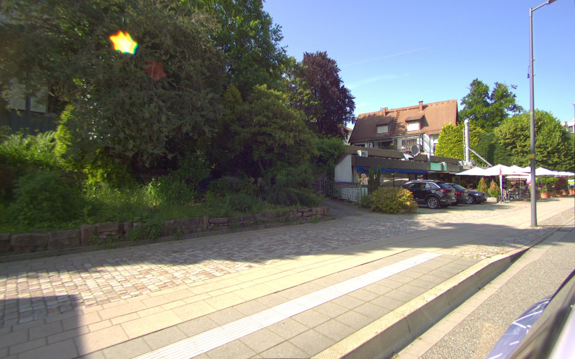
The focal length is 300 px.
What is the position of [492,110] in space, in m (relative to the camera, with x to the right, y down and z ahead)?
(43.33, -13.18, 61.73)

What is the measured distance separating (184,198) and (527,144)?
45.2 meters

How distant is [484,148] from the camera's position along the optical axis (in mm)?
39586

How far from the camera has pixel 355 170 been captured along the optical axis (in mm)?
21241

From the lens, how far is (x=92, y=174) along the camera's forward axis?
845 cm

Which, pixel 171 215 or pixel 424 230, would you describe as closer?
pixel 171 215

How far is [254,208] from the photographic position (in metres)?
9.06

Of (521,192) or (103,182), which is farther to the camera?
(521,192)

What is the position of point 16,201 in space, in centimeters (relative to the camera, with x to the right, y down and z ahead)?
(-538, 49, 599)

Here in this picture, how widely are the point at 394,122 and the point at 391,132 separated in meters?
2.35

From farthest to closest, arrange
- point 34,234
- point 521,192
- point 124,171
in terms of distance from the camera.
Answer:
1. point 521,192
2. point 124,171
3. point 34,234

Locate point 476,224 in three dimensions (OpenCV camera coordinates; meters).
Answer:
(6.40, 1.53, 9.86)

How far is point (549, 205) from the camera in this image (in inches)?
696

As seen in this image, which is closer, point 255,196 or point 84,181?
point 84,181

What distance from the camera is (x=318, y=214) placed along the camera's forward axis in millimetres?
10306

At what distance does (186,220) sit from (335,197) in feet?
31.3

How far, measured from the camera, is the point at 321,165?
1815 cm

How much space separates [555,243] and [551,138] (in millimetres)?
39082

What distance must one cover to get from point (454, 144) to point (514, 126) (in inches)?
272

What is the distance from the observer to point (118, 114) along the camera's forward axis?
268 inches

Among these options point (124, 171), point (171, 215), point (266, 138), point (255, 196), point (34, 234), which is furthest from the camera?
point (255, 196)

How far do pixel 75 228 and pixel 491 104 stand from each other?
77.5m

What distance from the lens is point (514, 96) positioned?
62.0m
